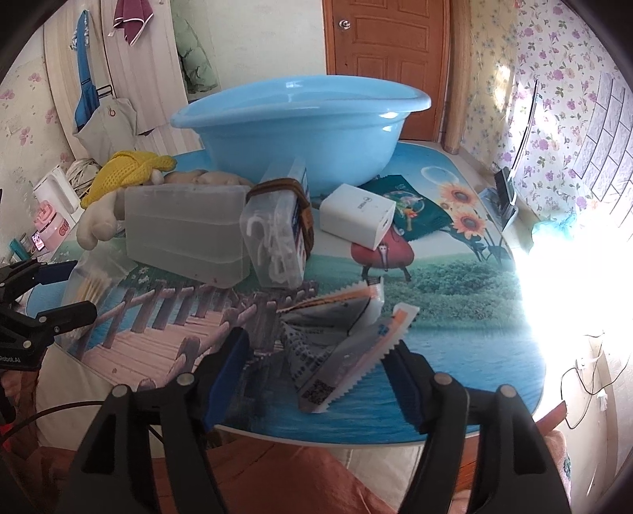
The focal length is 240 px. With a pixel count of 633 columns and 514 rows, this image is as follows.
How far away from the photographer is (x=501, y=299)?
0.132 meters

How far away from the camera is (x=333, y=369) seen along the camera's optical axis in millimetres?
85

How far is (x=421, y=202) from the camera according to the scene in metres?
0.189

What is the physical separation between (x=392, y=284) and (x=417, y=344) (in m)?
0.043

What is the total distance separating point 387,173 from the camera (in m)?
0.242

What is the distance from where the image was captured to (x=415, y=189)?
8.65 inches

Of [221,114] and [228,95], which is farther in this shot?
[228,95]

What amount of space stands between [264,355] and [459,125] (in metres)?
1.909

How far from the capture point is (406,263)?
158 millimetres

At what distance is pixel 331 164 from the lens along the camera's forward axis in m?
0.171

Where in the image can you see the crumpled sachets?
[340,340]

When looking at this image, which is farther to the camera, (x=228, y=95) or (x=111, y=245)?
(x=228, y=95)

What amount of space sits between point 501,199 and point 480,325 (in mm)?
1264

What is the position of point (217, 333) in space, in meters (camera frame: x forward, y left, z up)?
(0.132, 0.056, -0.039)

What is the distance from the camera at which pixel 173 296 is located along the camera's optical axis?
5.92 inches

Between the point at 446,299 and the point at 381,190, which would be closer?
the point at 446,299

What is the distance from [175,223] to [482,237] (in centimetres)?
23.6

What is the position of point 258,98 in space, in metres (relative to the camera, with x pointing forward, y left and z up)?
(0.271, 0.076, 0.232)
